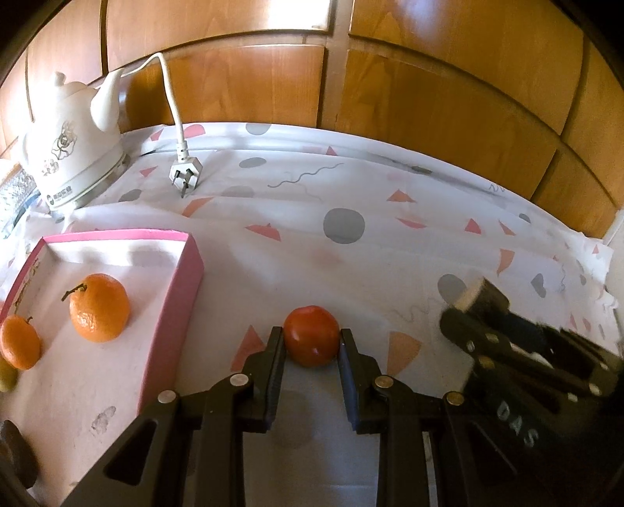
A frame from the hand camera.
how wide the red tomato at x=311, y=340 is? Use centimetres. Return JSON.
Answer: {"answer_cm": 2.6}
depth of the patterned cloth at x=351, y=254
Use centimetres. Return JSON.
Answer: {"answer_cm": 16.8}
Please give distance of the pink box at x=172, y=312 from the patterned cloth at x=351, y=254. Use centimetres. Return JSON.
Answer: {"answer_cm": 12.2}
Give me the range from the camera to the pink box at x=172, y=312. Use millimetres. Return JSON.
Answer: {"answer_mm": 98}
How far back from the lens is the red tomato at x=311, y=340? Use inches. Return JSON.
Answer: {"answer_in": 4.2}
